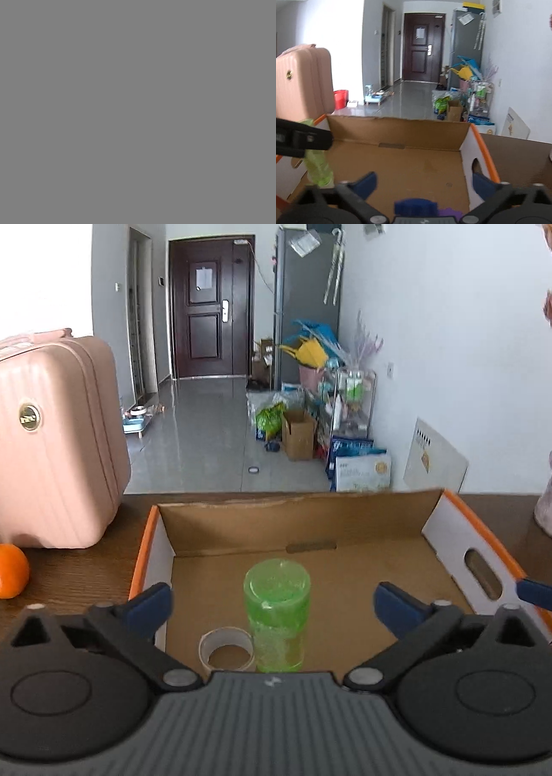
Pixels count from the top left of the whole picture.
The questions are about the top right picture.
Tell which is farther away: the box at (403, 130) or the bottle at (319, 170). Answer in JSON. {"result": "box"}
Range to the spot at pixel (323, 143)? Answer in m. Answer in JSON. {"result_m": 0.12}
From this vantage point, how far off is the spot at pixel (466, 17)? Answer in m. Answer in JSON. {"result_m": 2.29}
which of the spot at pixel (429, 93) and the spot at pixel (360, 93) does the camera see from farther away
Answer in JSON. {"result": "spot at pixel (429, 93)"}
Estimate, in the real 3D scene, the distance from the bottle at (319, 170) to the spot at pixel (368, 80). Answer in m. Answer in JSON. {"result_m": 2.92}
